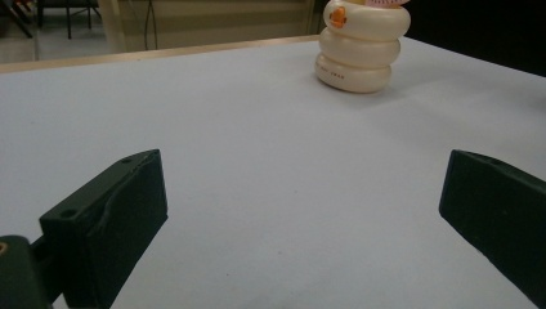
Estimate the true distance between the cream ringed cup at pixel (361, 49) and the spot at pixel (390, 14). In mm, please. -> ~46 mm.
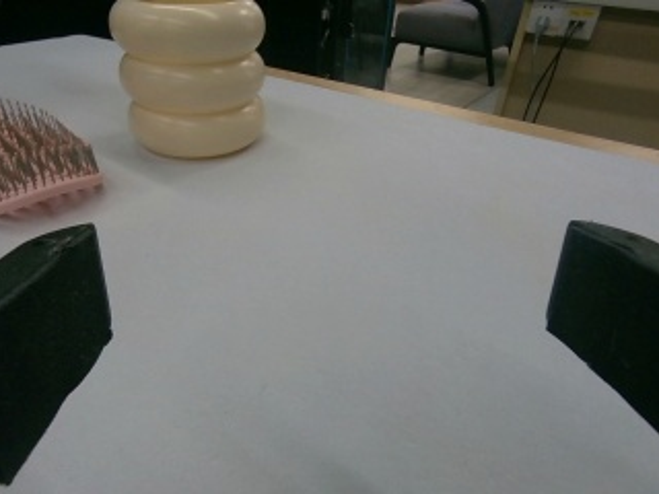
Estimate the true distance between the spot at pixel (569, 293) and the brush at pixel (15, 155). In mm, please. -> ~296 mm.
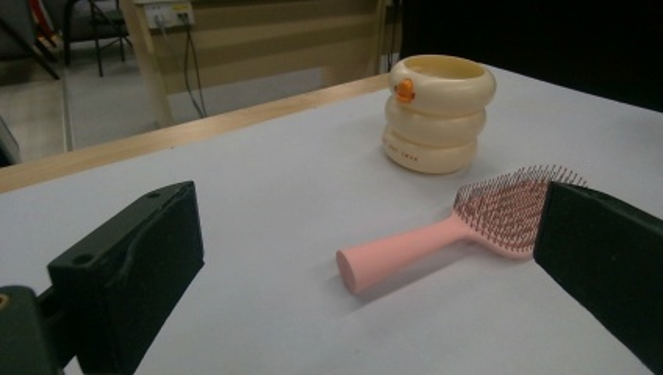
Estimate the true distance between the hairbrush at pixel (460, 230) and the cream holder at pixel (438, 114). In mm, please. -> ~115 mm.
